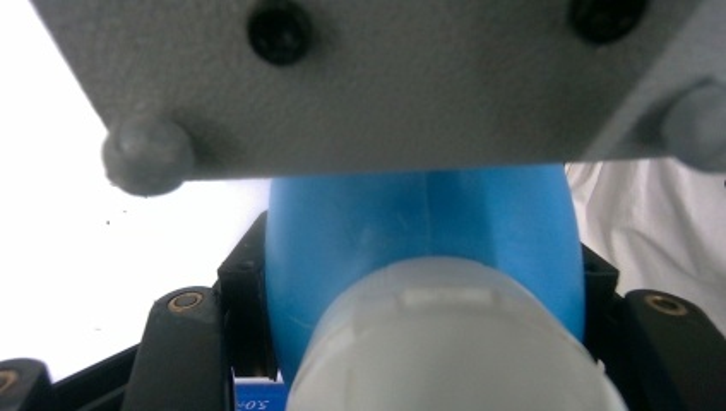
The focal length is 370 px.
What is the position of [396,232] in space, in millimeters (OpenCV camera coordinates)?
(6, 5, 67)

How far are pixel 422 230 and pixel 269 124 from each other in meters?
0.034

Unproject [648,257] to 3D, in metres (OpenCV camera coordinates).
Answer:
(0.267, 0.048, 0.345)

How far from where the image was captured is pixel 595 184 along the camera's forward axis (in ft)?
1.233

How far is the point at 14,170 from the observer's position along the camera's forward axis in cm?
29.4

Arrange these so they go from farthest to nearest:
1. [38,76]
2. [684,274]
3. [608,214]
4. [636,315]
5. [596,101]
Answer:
[608,214] → [684,274] → [38,76] → [636,315] → [596,101]

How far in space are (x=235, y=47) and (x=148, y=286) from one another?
0.331 m

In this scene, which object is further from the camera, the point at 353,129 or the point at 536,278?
the point at 536,278

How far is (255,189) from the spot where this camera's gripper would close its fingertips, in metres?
0.211

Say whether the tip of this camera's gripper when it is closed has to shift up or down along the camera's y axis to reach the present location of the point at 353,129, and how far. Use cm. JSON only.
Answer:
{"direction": "up", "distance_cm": 1.7}

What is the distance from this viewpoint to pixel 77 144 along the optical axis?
29.2 centimetres

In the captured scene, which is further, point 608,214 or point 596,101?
point 608,214

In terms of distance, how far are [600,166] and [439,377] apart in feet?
1.324

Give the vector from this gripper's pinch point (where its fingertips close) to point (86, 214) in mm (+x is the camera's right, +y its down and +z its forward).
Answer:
(-235, 0, 187)

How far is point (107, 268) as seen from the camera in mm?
308

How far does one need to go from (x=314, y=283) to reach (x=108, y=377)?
4.0cm

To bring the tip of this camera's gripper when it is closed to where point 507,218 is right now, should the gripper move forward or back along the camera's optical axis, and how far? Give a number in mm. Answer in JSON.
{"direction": "back", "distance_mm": 44}

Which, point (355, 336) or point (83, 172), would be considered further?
point (83, 172)

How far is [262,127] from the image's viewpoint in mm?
44

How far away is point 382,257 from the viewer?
6.7 cm

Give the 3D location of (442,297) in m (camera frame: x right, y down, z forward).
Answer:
(0.012, 0.014, 0.056)

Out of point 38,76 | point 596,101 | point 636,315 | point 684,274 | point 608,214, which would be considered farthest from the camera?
point 608,214

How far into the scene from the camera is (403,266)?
64 millimetres

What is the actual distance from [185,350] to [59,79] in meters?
0.327

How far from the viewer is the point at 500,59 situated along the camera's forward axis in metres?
0.039

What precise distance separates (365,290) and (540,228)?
0.037 meters

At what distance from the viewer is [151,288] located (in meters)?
0.311
